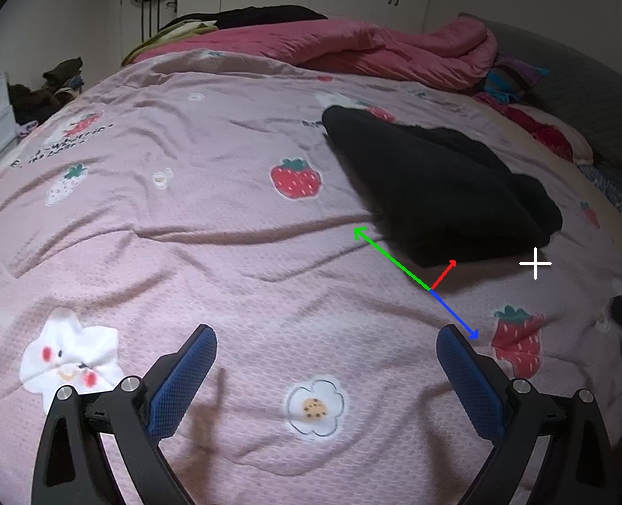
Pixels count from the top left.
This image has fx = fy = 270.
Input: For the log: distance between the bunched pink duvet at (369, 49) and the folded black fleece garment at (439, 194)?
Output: Looks like 972 millimeters.
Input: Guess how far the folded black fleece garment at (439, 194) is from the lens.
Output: It's about 170 millimeters away.
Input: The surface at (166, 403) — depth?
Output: Its depth is about 64 millimeters.
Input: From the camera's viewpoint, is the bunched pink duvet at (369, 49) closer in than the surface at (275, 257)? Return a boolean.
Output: false
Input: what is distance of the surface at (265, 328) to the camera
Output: Around 147 millimeters.
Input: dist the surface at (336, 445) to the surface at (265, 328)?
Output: Straight line: 74 millimeters.
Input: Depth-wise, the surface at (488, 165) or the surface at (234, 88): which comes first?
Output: The surface at (488, 165) is nearer.
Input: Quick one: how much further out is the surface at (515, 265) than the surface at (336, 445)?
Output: 95 millimeters.
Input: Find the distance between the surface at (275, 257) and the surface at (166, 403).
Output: Best guess: 137 millimeters.
